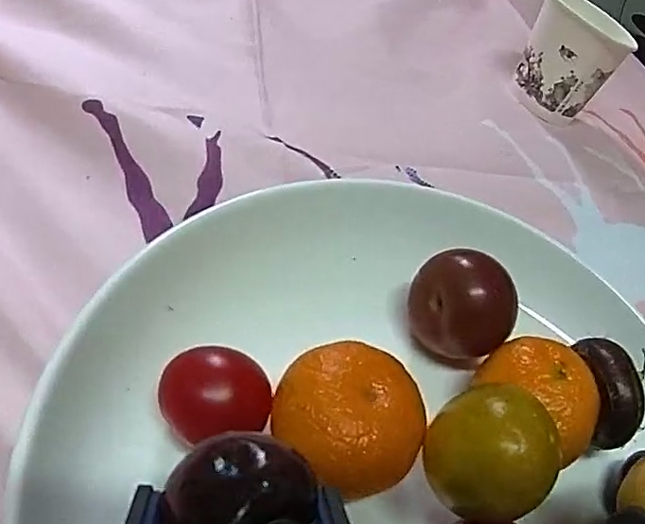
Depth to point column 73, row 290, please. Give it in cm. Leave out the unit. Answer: 19.6
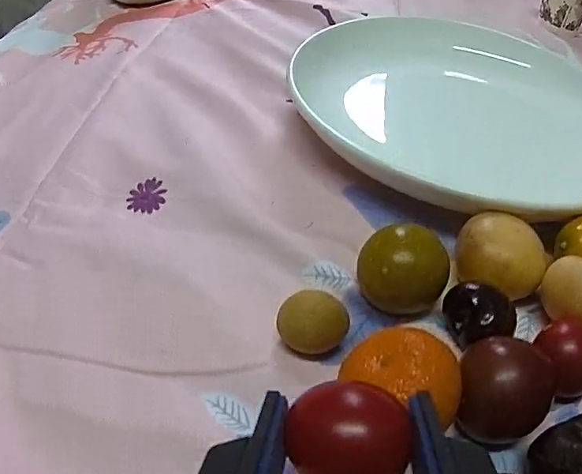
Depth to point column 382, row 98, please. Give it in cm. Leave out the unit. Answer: 33.7
